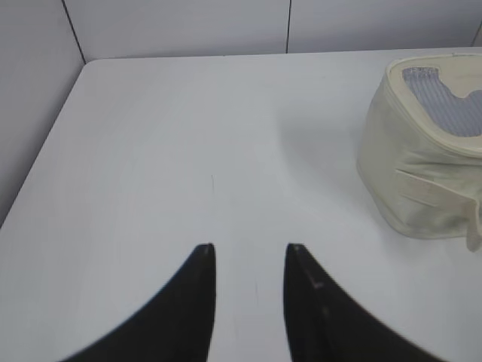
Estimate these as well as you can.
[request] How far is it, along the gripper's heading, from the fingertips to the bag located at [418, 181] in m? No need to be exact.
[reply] approximately 0.23 m
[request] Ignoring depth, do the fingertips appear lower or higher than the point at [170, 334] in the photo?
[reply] higher
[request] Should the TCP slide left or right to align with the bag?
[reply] right
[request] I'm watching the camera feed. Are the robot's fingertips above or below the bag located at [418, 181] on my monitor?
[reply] below
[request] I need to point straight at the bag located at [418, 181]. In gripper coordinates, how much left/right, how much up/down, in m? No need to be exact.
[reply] right: 0.17 m / down: 0.07 m
